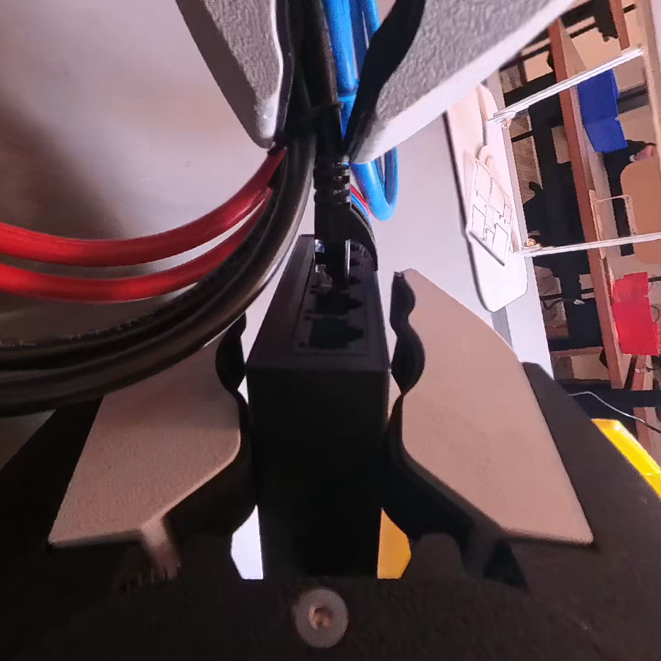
What depth does the camera see the black switch near column 319, row 396 at (cm)? Format: JSON -> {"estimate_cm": 7.1}
From where this photo was taken, how far away is the spot at pixel column 634, row 311 (cm)? Format: JSON -> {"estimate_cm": 151.2}
How far off is the spot at pixel column 129, row 466 from whoever took this picture (cm)? Format: JSON -> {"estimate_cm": 7.1}
